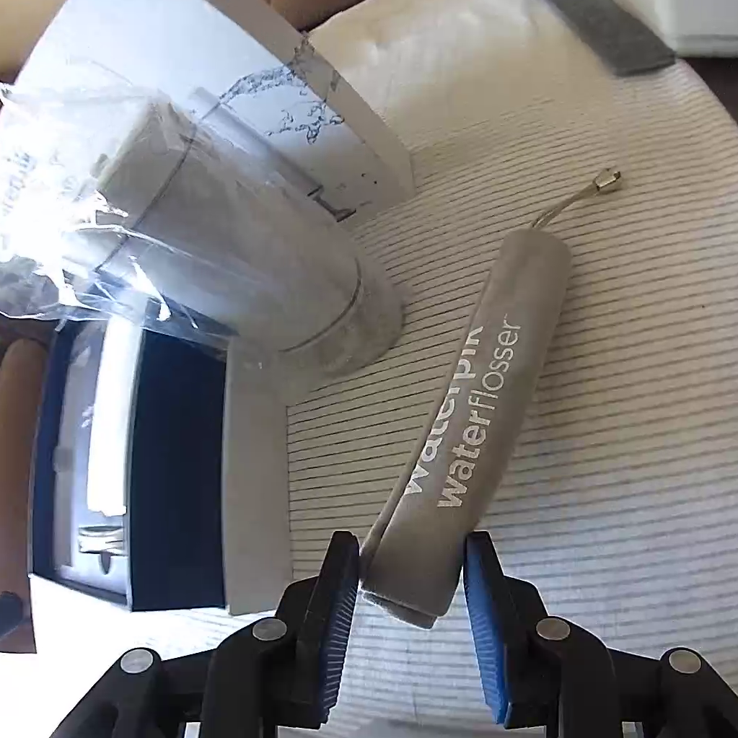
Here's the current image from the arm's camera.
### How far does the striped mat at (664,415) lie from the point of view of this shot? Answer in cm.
11.3 cm

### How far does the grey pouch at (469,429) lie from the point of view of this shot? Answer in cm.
11.3 cm

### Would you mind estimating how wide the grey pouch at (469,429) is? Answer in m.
0.022 m

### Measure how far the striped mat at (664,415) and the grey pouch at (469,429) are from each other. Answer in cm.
5.8 cm

